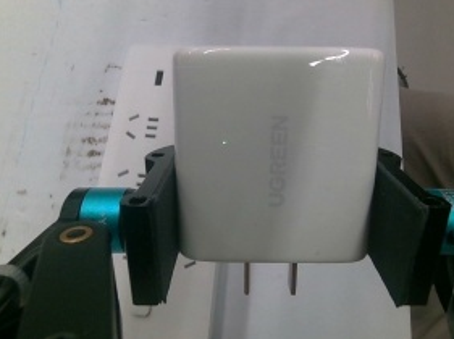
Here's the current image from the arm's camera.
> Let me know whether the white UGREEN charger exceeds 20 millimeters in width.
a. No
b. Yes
b. Yes
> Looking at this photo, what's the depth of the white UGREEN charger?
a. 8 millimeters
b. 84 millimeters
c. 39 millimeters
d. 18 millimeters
b. 84 millimeters
